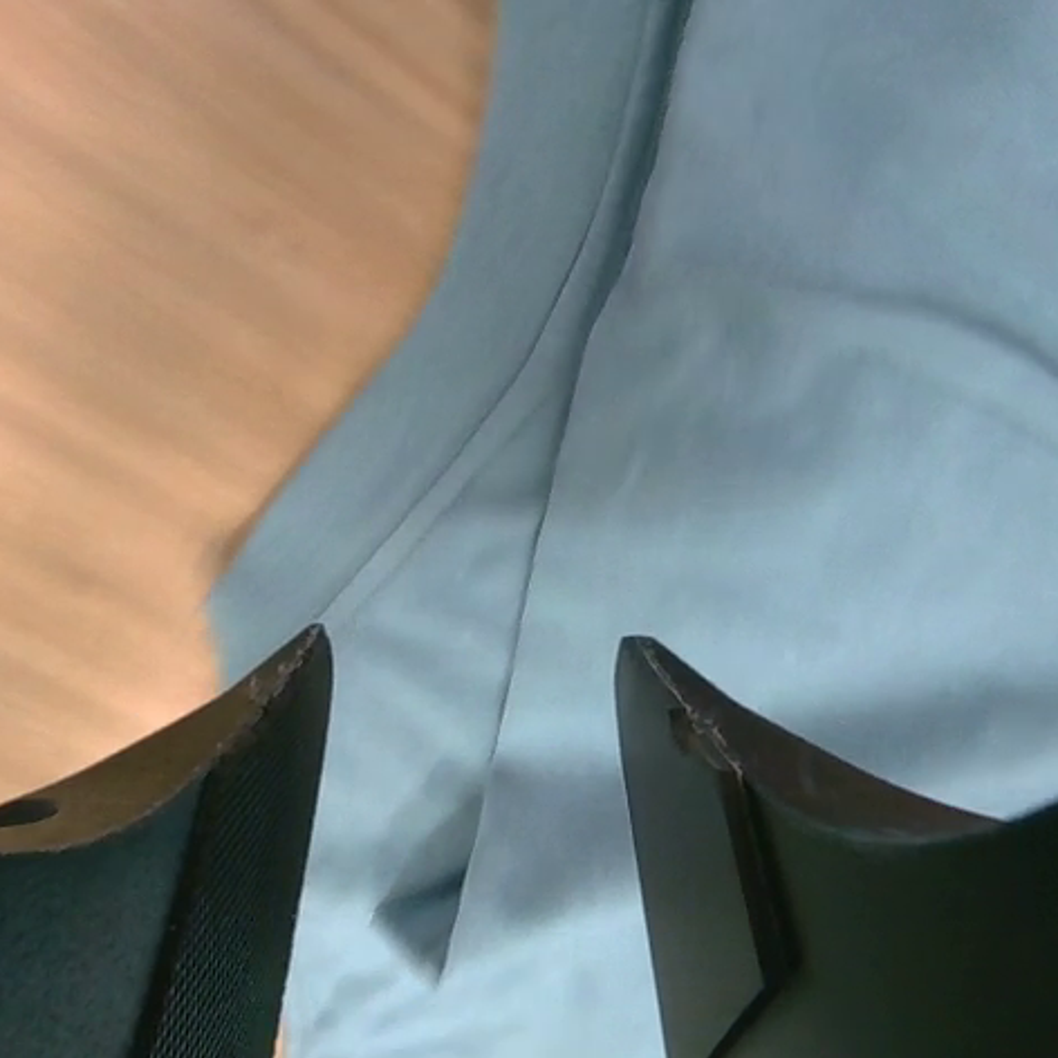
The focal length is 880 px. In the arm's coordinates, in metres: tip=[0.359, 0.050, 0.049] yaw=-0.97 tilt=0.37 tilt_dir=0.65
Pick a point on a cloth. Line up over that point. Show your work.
Cloth: pixel (803, 370)
Where the gripper would land: (484, 551)
Error right in the picture: about 0.056 m
Error up in the picture: about 0.041 m
Picture right, in the arm's axes = (cos(yaw), sin(yaw)) = (cos(-0.97), sin(-0.97)) = (0.565, -0.825)
Picture up, in the arm's axes = (-sin(yaw), cos(yaw)) = (0.825, 0.565)
Move = error right * picture right + error up * picture up = 0.056 * (0.565, -0.825) + 0.041 * (0.825, 0.565) = (0.065, -0.023) m
New position = tip + move = (0.359, 0.050) + (0.065, -0.023) = (0.424, 0.027) m
Length of the move = sqrt(0.065^2 + (-0.023)^2) = 0.069 m
Lined up to begin with (within 0.02 m)? 0.069 >= 0.02, so no
